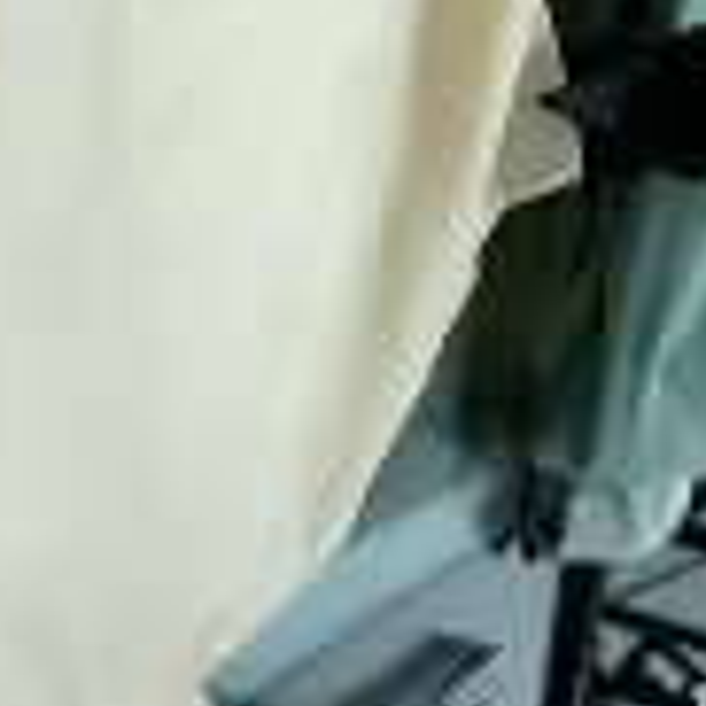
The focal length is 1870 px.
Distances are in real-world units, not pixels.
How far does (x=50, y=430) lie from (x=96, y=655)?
6.6cm

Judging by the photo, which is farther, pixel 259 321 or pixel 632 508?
pixel 632 508

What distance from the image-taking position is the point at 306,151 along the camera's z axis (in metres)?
0.56

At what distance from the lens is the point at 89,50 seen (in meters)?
0.43

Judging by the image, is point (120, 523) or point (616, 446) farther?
point (616, 446)

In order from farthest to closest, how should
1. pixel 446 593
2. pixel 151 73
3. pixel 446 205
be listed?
pixel 446 593
pixel 446 205
pixel 151 73

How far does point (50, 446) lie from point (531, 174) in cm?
34.2

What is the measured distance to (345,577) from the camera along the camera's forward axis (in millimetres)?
709

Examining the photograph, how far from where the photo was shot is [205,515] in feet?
1.79

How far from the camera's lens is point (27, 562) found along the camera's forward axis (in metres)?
0.44

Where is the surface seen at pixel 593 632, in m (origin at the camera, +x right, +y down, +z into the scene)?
(0.158, 0.183, 1.217)

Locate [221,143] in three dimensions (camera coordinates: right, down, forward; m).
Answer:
(-0.035, -0.056, 0.501)

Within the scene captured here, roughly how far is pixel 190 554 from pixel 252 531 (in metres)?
0.05

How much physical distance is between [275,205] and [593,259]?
406mm

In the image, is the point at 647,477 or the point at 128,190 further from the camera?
the point at 647,477

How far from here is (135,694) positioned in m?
0.49

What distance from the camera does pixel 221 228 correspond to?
512mm

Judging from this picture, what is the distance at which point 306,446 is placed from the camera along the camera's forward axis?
609mm

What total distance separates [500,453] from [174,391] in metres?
0.43

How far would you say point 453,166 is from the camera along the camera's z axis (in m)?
0.63

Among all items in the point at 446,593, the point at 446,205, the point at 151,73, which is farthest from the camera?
the point at 446,593

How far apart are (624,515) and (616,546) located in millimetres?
21

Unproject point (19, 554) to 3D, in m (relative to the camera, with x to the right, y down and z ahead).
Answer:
(-0.079, 0.048, 0.439)
